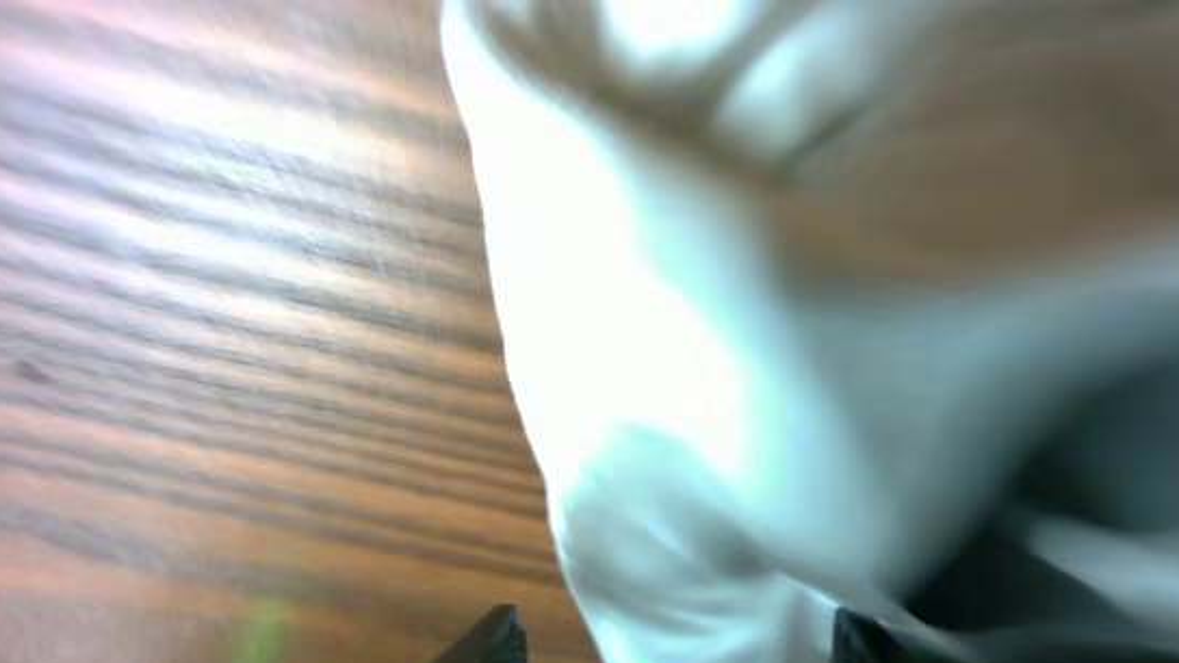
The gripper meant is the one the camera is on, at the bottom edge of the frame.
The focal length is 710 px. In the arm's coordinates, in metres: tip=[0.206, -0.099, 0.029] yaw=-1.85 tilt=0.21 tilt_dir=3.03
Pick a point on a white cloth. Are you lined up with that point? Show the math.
White cloth: pixel (867, 215)
Where the gripper would land: (673, 466)
Gap right in the picture ~ 0.028 m
Gap up in the picture ~ 0.044 m
Picture right, in the arm's axes = (cos(yaw), sin(yaw)) = (cos(-1.85), sin(-1.85)) = (-0.276, -0.961)
Picture up, in the arm's axes = (-sin(yaw), cos(yaw)) = (0.961, -0.276)
Move = gap right * picture right + gap up * picture up = 0.028 * (-0.276, -0.961) + 0.044 * (0.961, -0.276) = (0.035, -0.039) m
Goal = tip + move = (0.206, -0.099) + (0.035, -0.039) = (0.241, -0.138) m
Distance to move = sqrt(0.035**2 + (-0.039)**2) = 0.052 m
Lined up (within 0.02 m)? 0.052 >= 0.02, so no
